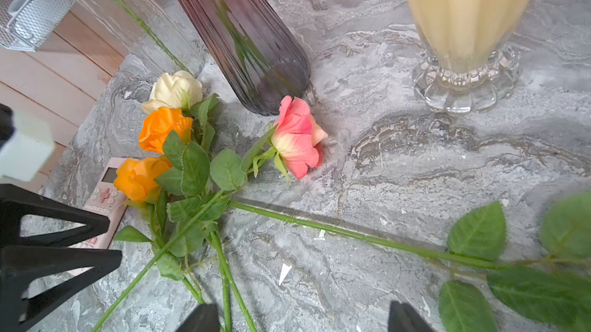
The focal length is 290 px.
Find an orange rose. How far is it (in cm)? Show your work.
Position in the image: (166, 120)
Opposite edges: (142, 126), (189, 135)
Span in pixels = √((189 - 142)² + (135 - 126)²) = 48 px
Actual span ≈ 5.9 cm
Distance = focal length × actual span / span in pixels = 290 × 5.9 / 48 = 35.6 cm
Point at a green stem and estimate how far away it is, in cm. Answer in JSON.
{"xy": [212, 237], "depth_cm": 31.3}
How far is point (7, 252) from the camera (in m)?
0.172
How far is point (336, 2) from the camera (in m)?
0.428
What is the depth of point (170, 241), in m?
0.320
